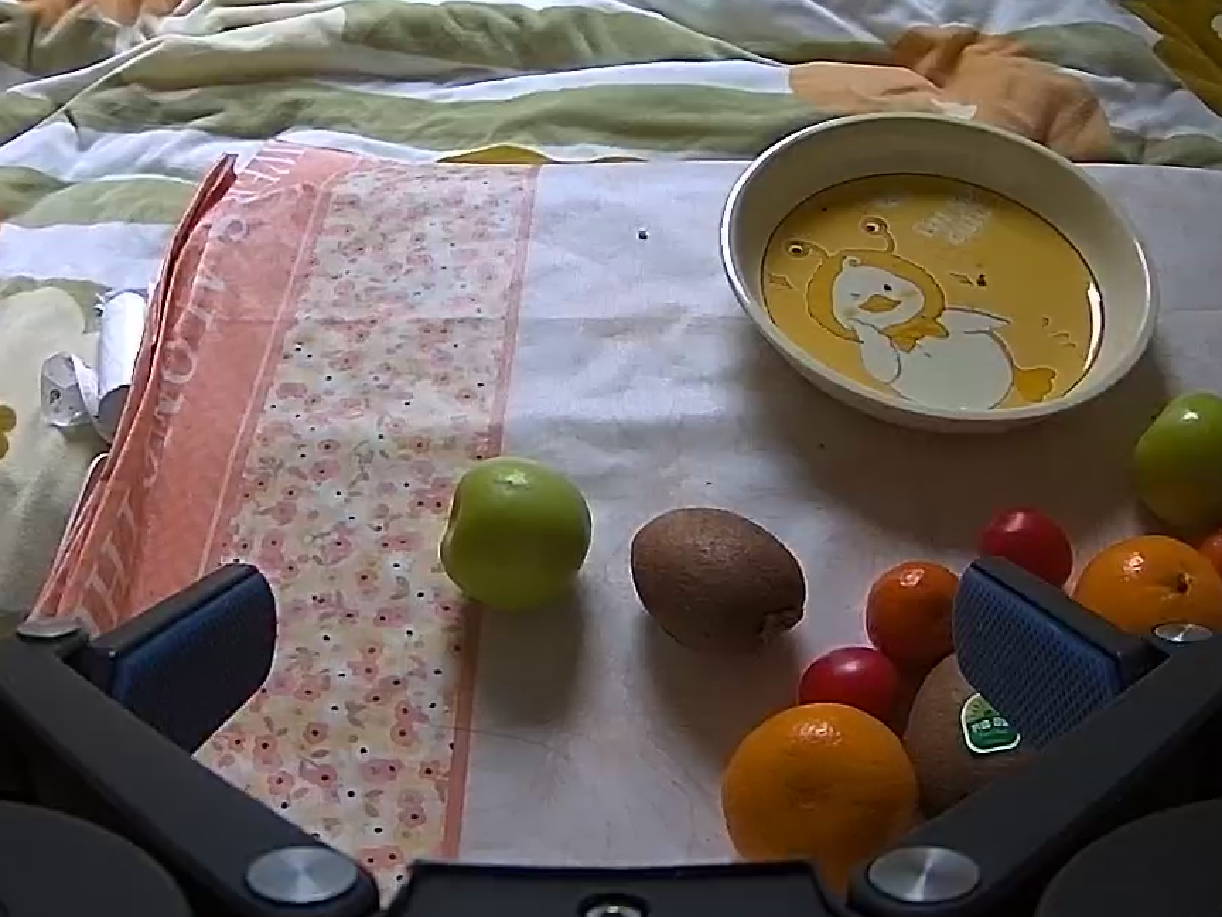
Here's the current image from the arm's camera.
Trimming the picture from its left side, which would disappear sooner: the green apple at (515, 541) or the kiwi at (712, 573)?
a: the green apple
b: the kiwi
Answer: a: the green apple
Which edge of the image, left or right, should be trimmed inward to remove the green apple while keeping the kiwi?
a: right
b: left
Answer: b: left
